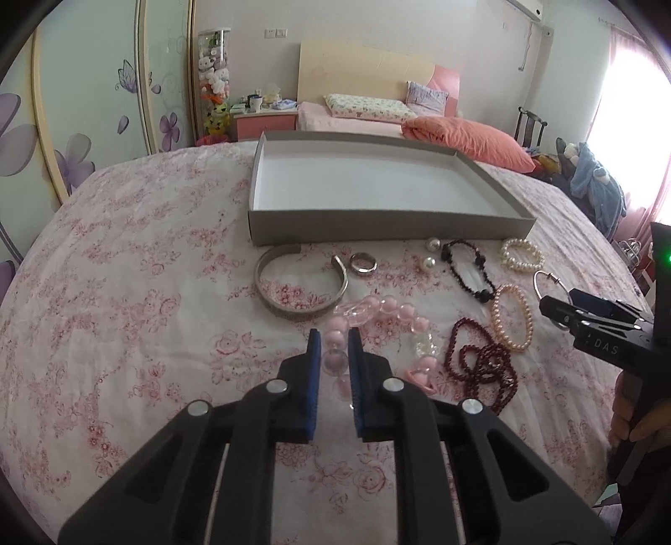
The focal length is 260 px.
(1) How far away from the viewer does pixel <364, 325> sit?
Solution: 16.5 centimeters
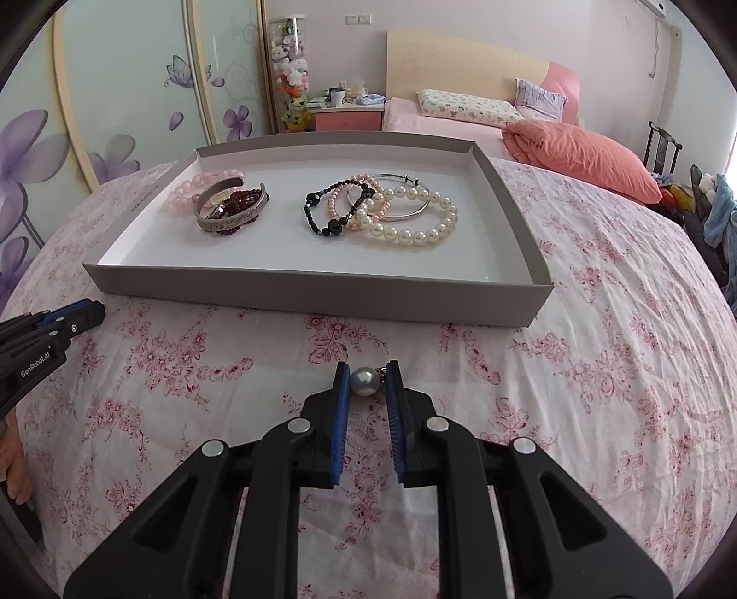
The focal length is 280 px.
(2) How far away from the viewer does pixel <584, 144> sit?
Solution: 73.2 centimeters
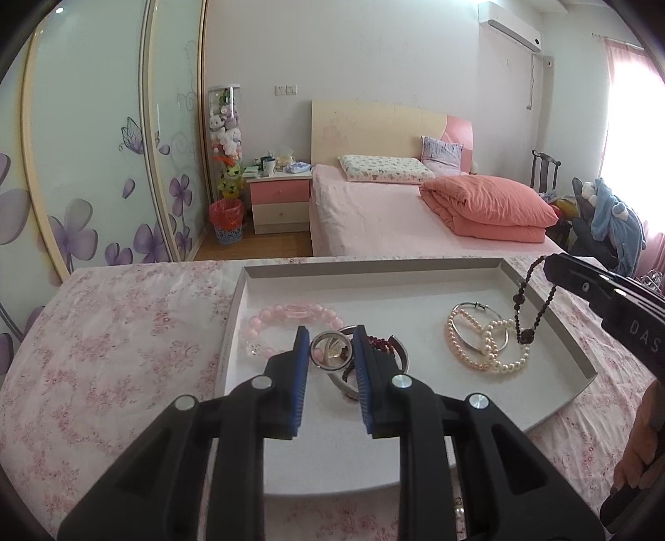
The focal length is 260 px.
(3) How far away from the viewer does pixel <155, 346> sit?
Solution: 19.5 centimeters
